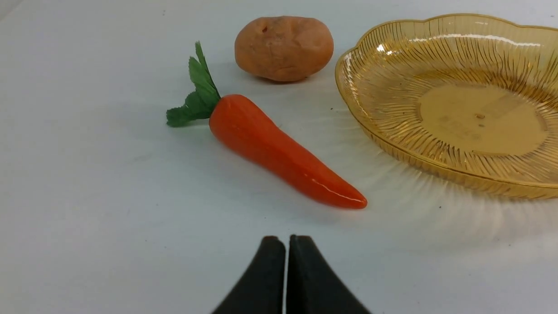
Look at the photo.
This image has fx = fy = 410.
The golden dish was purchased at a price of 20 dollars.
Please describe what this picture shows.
The picture shows a red, carrot-shaped item with a green top, a brown potato-like item and a golden ribbed dish on a pale surface, with dark gripper jaws at the bottom edge.

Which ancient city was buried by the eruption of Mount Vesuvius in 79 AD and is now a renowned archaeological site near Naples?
The city was Pompeii.

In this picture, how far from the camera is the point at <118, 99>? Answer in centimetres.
38.6 cm

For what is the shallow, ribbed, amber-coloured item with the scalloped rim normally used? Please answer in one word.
Serving

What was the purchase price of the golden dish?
20 dollars

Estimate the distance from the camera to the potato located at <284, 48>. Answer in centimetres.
36.6 cm

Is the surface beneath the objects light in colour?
Yes, it is light.

